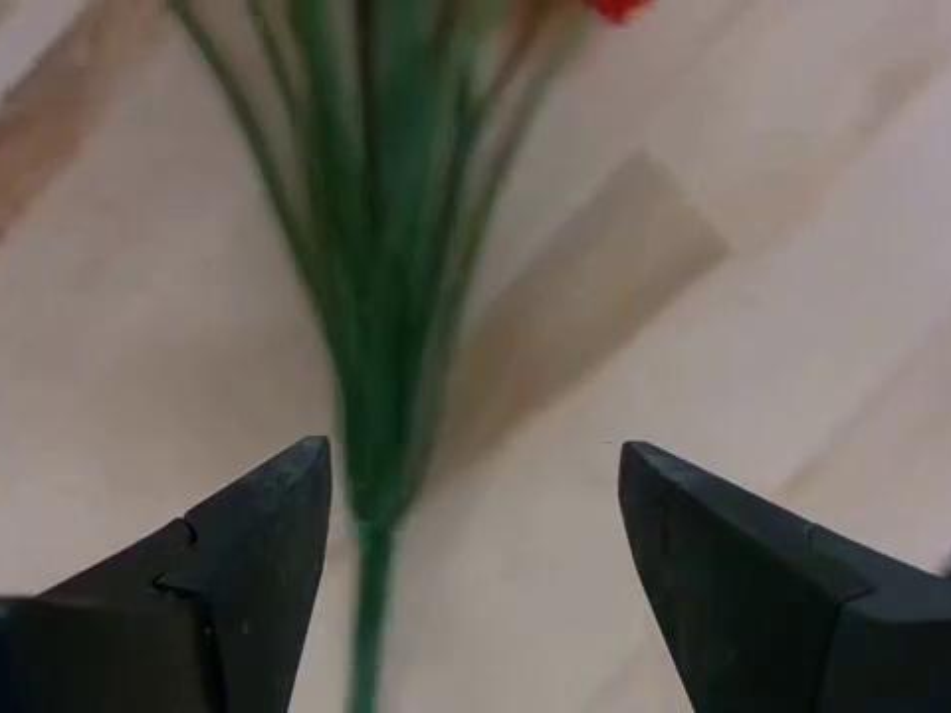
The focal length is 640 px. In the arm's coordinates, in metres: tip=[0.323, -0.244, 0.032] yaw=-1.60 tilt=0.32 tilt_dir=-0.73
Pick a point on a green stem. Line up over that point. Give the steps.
Green stem: pixel (369, 466)
Going straight down, the gripper lands at: (444, 436)
Error right in the image ≈ -0.017 m
Error up in the image ≈ -0.005 m
Image right, in the arm's axes = (cos(yaw), sin(yaw)) = (cos(-1.60), sin(-1.60)) = (-0.029, -1.000)
Image up, in the arm's axes = (-sin(yaw), cos(yaw)) = (1.000, -0.029)
Move = error right × image right + error up × image up = -0.017 × (-0.029, -1.000) + (-0.005) × (1.000, -0.029) = (-0.005, 0.017) m
Target = tip + move = (0.323, -0.244) + (-0.005, 0.017) = (0.318, -0.227) m
Length of the move = √((-0.005)² + 0.017²) = 0.018 m
Lined up before moving (within 0.02 m)? 0.018 < 0.02, so yes
